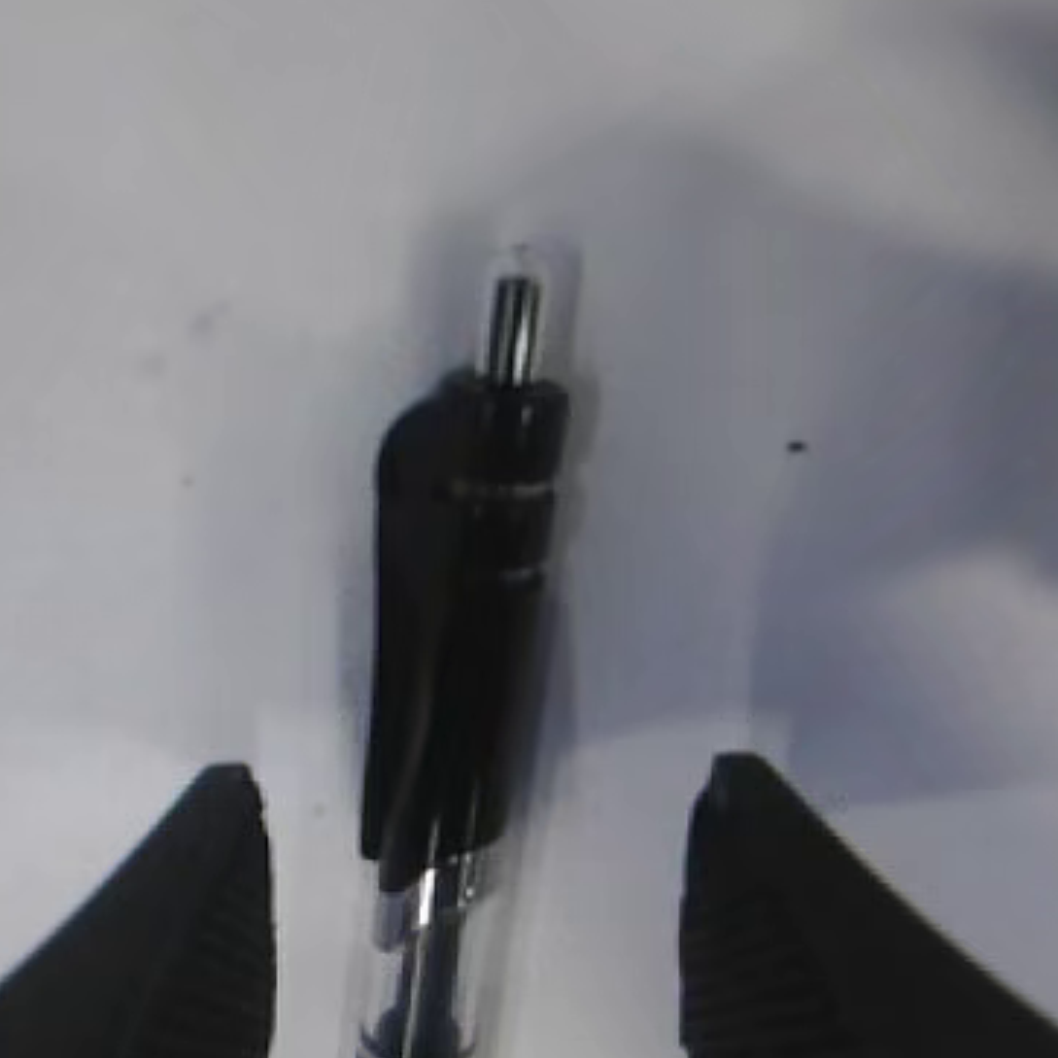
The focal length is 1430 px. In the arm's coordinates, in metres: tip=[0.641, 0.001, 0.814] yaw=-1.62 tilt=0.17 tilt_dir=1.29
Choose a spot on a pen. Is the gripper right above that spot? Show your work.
Pen: pixel (470, 456)
Going straight down, the gripper lands at: (475, 759)
Offset right in the picture ≈ -0.001 m
Offset up in the picture ≈ 0.028 m
Picture right, in the arm's axes = (cos(yaw), sin(yaw)) = (cos(-1.62), sin(-1.62)) = (-0.049, -0.999)
Picture up, in the arm's axes = (-sin(yaw), cos(yaw)) = (0.999, -0.049)
Move = offset right × picture right + offset up × picture up = -0.001 × (-0.049, -0.999) + 0.028 × (0.999, -0.049) = (0.028, 0.000) m
New position = tip + move = (0.641, 0.001) + (0.028, 0.000) = (0.669, 0.001) m
Distance to move = √(0.028² + 0.000²) = 0.028 m
Lined up (within 0.02 m)? 0.028 ≥ 0.02, so no
